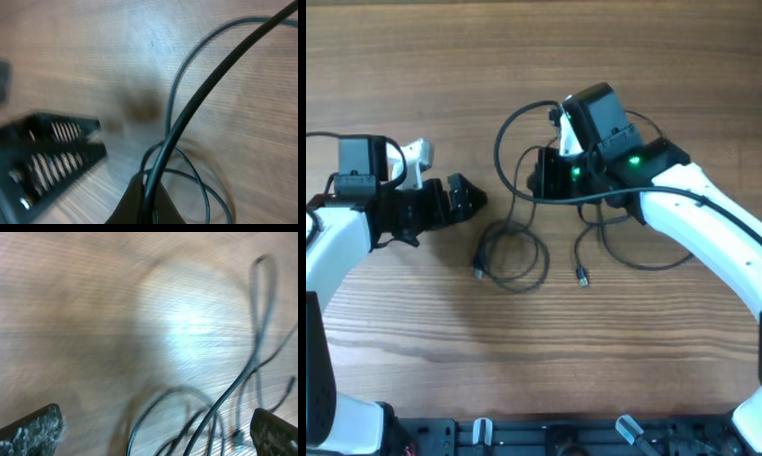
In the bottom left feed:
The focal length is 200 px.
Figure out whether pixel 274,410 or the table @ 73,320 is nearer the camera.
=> The table @ 73,320.
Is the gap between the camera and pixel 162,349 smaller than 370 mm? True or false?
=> True.
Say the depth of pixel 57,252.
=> Roughly 114 mm.
